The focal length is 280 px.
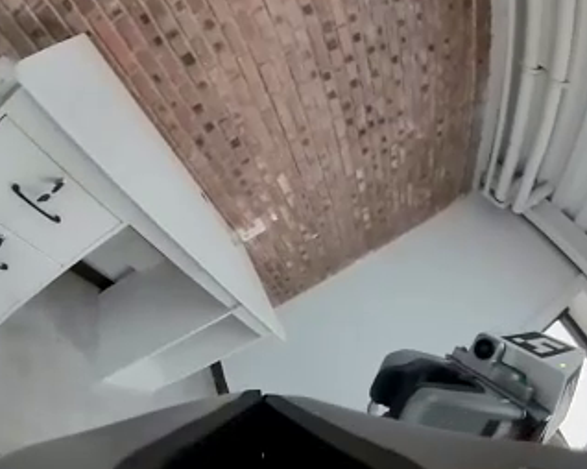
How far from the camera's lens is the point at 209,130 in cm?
106.1

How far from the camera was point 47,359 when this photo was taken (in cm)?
71.8

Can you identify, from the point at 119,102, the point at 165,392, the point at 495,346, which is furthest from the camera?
the point at 165,392

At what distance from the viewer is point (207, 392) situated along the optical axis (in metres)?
1.697

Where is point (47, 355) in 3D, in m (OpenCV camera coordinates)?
(-0.892, 0.432, 0.727)

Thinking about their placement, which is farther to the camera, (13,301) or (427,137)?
(427,137)

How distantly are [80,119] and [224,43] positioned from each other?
705mm

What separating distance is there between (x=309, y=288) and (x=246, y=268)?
102.1cm

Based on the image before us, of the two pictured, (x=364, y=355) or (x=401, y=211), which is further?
(x=401, y=211)

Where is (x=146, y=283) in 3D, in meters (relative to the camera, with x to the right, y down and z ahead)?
(-0.668, 0.219, 1.149)

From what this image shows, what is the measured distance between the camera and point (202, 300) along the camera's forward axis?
998 millimetres

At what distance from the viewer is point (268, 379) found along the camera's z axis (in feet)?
5.990

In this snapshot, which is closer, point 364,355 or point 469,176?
point 364,355

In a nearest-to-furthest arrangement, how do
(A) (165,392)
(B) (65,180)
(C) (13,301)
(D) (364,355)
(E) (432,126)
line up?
(B) (65,180) < (C) (13,301) < (A) (165,392) < (E) (432,126) < (D) (364,355)

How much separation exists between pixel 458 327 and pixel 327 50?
5.730 ft

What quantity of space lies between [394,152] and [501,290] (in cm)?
119.7

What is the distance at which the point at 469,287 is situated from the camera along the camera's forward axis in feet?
5.813

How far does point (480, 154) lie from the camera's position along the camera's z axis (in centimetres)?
190.3

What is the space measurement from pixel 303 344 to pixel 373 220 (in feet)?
3.286

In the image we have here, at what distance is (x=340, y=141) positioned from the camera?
1356mm

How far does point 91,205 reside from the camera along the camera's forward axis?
0.465 meters

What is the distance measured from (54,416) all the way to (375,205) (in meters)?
1.931

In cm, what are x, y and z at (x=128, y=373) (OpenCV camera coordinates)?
(-69.7, 59.2, 97.1)
